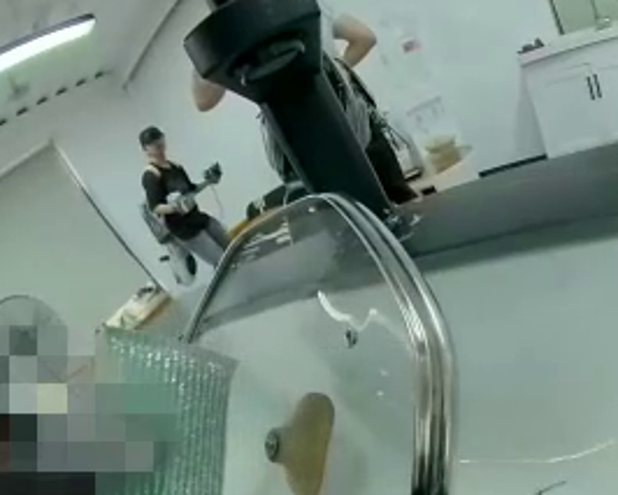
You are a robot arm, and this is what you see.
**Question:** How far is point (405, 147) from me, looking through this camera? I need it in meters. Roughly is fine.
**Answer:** approximately 2.16m

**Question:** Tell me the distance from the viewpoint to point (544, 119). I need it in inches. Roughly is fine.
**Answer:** approximately 65in

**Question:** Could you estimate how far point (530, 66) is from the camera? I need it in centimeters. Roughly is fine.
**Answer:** approximately 156cm

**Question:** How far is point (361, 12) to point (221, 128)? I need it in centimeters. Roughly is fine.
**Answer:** approximately 171cm

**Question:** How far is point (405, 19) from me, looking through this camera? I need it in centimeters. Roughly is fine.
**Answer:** approximately 220cm

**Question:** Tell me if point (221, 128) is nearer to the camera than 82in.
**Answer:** no

